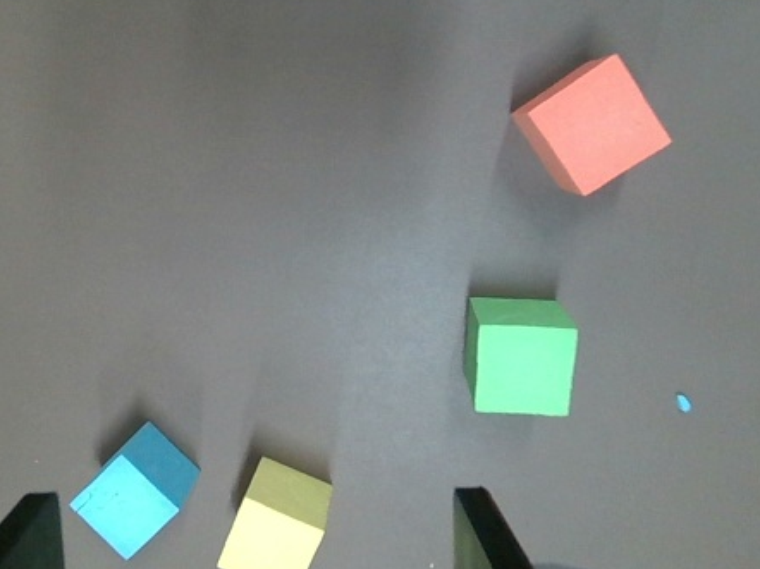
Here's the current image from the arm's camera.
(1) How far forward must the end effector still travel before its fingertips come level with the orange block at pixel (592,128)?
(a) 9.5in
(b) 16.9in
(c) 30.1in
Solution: (a)
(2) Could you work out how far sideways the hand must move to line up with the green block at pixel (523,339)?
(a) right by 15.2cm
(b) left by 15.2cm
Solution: (a)
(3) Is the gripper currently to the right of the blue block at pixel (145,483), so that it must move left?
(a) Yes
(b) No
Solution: (a)
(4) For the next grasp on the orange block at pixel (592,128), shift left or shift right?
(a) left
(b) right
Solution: (b)
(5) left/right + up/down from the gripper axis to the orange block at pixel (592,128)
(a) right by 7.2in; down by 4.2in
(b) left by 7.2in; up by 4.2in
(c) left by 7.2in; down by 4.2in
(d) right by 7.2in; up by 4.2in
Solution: (d)
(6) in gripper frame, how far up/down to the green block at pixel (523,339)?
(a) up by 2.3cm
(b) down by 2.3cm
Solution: (b)
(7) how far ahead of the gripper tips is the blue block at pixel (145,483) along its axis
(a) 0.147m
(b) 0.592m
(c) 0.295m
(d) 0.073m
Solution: (c)
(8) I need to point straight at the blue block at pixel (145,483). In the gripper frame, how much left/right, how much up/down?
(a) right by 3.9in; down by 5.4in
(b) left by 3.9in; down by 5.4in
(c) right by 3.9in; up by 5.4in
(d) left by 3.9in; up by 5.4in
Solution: (b)
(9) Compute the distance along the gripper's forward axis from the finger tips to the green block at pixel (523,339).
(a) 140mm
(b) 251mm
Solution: (b)
